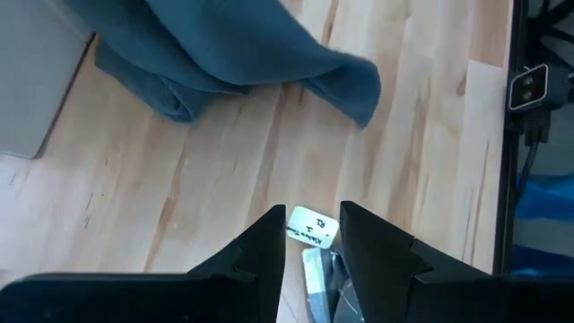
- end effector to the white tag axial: 16.9 centimetres
